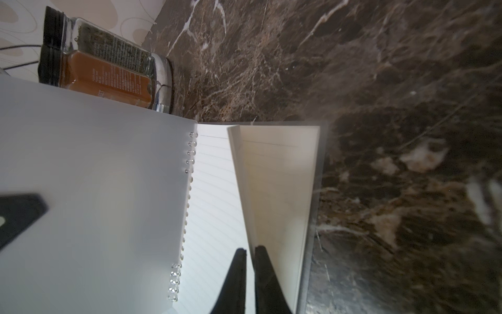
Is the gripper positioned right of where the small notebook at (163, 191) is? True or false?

true

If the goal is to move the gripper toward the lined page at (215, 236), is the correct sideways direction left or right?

left

